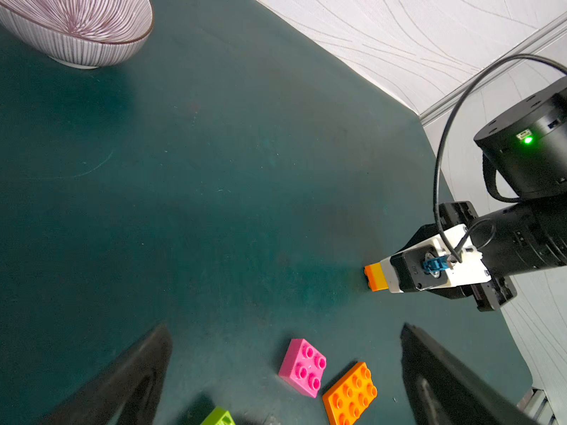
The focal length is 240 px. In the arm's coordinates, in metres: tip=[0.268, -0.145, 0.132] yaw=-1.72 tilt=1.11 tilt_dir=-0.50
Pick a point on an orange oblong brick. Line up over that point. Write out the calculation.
Orange oblong brick: pixel (352, 394)
Where the gripper would land: (198, 347)
Offset right in the picture ≈ 0.150 m
Offset up in the picture ≈ -0.037 m
Picture right, in the arm's axes = (cos(yaw), sin(yaw)) = (cos(-1.72), sin(-1.72)) = (-0.149, -0.989)
Picture up, in the arm's axes = (-sin(yaw), cos(yaw)) = (0.989, -0.149)
Move = offset right * picture right + offset up * picture up = 0.150 * (-0.149, -0.989) + (-0.037) * (0.989, -0.149) = (-0.059, -0.143) m
Target = tip + move = (0.268, -0.145) + (-0.059, -0.143) = (0.209, -0.288) m
Distance to move = sqrt((-0.059)^2 + (-0.143)^2) = 0.155 m
Lined up before moving (within 0.02 m)? 0.155 >= 0.02, so no
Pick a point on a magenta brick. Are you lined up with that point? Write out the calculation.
Magenta brick: pixel (304, 363)
Where the gripper would land: (198, 347)
Offset right in the picture ≈ 0.090 m
Offset up in the picture ≈ -0.012 m
Picture right, in the arm's axes = (cos(yaw), sin(yaw)) = (cos(-1.72), sin(-1.72)) = (-0.149, -0.989)
Picture up, in the arm's axes = (-sin(yaw), cos(yaw)) = (0.989, -0.149)
Move = offset right * picture right + offset up * picture up = 0.090 * (-0.149, -0.989) + (-0.012) * (0.989, -0.149) = (-0.025, -0.087) m
Target = tip + move = (0.268, -0.145) + (-0.025, -0.087) = (0.243, -0.232) m
Distance to move = sqrt((-0.025)^2 + (-0.087)^2) = 0.091 m
Lined up (within 0.02 m)? 0.091 >= 0.02, so no
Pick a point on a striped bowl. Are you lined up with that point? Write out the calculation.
Striped bowl: pixel (75, 41)
Where the gripper would land: (198, 347)
Offset right in the picture ≈ -0.130 m
Offset up in the picture ≈ 0.167 m
Picture right, in the arm's axes = (cos(yaw), sin(yaw)) = (cos(-1.72), sin(-1.72)) = (-0.149, -0.989)
Picture up, in the arm's axes = (-sin(yaw), cos(yaw)) = (0.989, -0.149)
Move = offset right * picture right + offset up * picture up = -0.130 * (-0.149, -0.989) + 0.167 * (0.989, -0.149) = (0.185, 0.104) m
Target = tip + move = (0.268, -0.145) + (0.185, 0.104) = (0.453, -0.041) m
Distance to move = sqrt(0.185^2 + 0.104^2) = 0.212 m
Lined up (within 0.02 m)? 0.212 >= 0.02, so no
